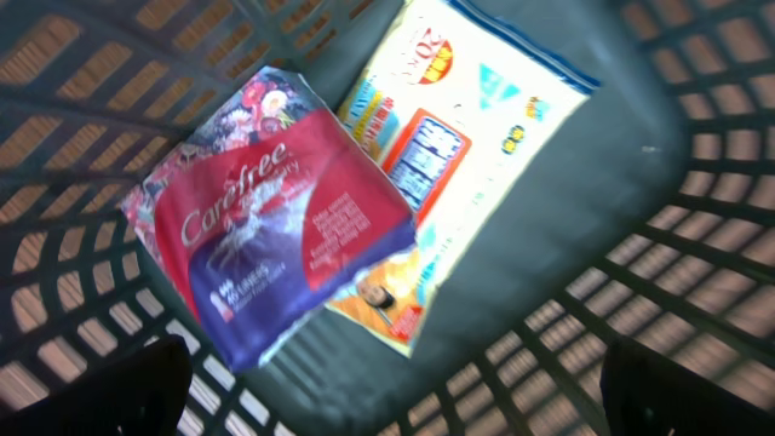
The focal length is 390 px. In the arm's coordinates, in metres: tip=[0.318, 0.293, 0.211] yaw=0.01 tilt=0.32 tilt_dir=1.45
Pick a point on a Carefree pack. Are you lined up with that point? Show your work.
Carefree pack: pixel (273, 212)
Going straight down, the gripper lands at: (379, 256)
Error right in the image ~ -0.055 m
Error up in the image ~ 0.022 m
Image right, in the arm's axes = (cos(yaw), sin(yaw)) = (cos(0.01), sin(0.01)) = (1.000, 0.010)
Image up, in the arm's axes = (-sin(yaw), cos(yaw)) = (-0.010, 1.000)
Move = error right * image right + error up * image up = -0.055 * (1.000, 0.010) + 0.022 * (-0.010, 1.000) = (-0.055, 0.021) m
Target = tip + move = (0.318, 0.293) + (-0.055, 0.021) = (0.263, 0.314) m
Length of the move = sqrt((-0.055)**2 + 0.021**2) = 0.059 m
Lined up (within 0.02 m)? 0.059 >= 0.02, so no
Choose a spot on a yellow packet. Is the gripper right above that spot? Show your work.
Yellow packet: pixel (486, 133)
Going straight down, the gripper lands at: (379, 256)
Error right in the image ~ 0.068 m
Error up in the image ~ 0.066 m
Image right, in the arm's axes = (cos(yaw), sin(yaw)) = (cos(0.01), sin(0.01)) = (1.000, 0.010)
Image up, in the arm's axes = (-sin(yaw), cos(yaw)) = (-0.010, 1.000)
Move = error right * image right + error up * image up = 0.068 * (1.000, 0.010) + 0.066 * (-0.010, 1.000) = (0.067, 0.067) m
Target = tip + move = (0.318, 0.293) + (0.067, 0.067) = (0.385, 0.360) m
Length of the move = sqrt(0.067**2 + 0.067**2) = 0.095 m
Lined up (within 0.02 m)? 0.095 >= 0.02, so no
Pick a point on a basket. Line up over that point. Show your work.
Basket: pixel (678, 144)
Going straight down, the gripper lands at: (379, 256)
Error right in the image ~ 0.210 m
Error up in the image ~ 0.063 m
Image right, in the arm's axes = (cos(yaw), sin(yaw)) = (cos(0.01), sin(0.01)) = (1.000, 0.010)
Image up, in the arm's axes = (-sin(yaw), cos(yaw)) = (-0.010, 1.000)
Move = error right * image right + error up * image up = 0.210 * (1.000, 0.010) + 0.063 * (-0.010, 1.000) = (0.209, 0.065) m
Target = tip + move = (0.318, 0.293) + (0.209, 0.065) = (0.527, 0.358) m
Length of the move = sqrt(0.209**2 + 0.065**2) = 0.219 m
Lined up before the move (within 0.02 m)? 0.219 >= 0.02, so no
